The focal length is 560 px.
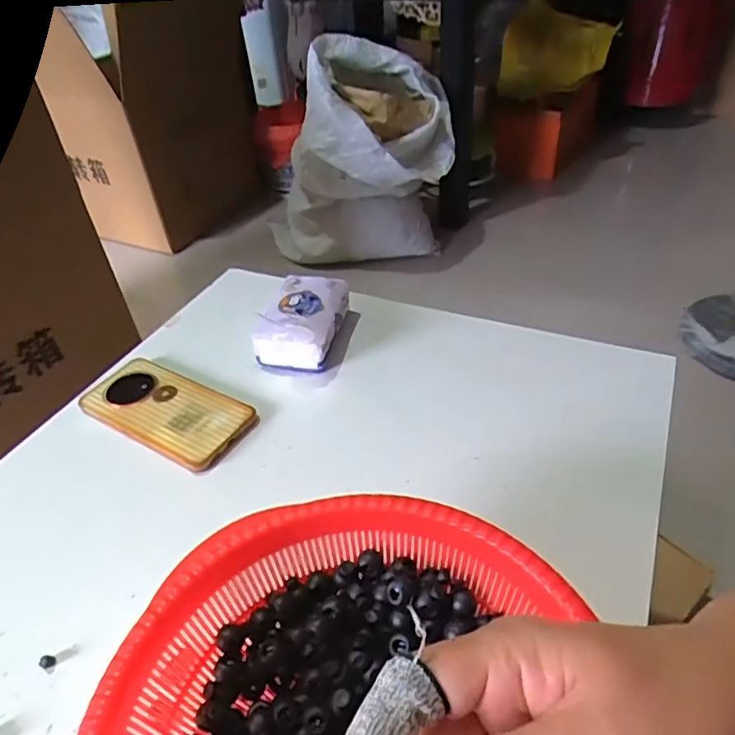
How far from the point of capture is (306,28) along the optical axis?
233.8cm

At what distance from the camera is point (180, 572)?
296mm

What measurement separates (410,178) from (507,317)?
0.664m

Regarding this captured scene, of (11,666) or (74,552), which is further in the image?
(74,552)

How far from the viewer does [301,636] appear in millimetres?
307

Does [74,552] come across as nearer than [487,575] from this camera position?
No

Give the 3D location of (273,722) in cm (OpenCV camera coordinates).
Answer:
(-4.9, 18.4, 29.0)

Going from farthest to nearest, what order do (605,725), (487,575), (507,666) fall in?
(487,575) → (507,666) → (605,725)

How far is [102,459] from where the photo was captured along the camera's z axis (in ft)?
1.567

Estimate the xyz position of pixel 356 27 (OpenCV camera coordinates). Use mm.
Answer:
(-44, -1330, 2193)

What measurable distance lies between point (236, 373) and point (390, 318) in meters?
0.205

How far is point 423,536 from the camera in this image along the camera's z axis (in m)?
0.320

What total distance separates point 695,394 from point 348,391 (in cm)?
100.0

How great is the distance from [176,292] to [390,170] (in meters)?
0.875

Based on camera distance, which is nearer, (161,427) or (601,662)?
(601,662)

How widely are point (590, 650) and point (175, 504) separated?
1.137 ft

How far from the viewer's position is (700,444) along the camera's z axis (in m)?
1.310

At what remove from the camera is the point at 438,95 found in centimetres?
139.3

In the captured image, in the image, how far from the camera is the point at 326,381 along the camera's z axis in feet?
1.759

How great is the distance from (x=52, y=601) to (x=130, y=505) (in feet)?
0.275

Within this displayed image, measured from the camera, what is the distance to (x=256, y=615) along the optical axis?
0.319m

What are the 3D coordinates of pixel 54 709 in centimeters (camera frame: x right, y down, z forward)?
(-18.4, 20.1, 33.0)

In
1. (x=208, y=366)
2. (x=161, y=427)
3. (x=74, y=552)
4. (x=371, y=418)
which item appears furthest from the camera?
(x=208, y=366)
